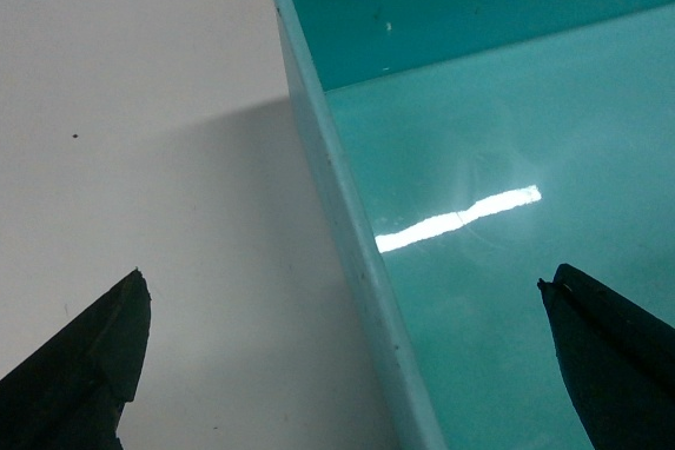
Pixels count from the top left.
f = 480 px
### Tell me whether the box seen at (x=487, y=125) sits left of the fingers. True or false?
False

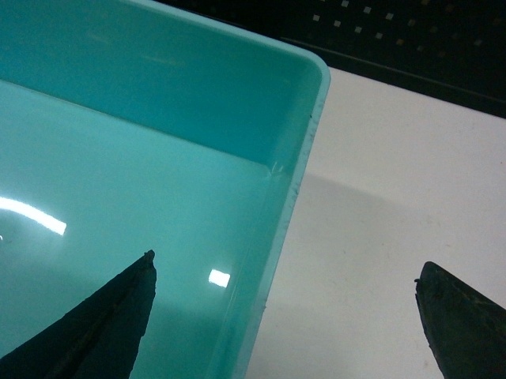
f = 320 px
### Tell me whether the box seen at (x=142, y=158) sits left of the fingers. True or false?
True

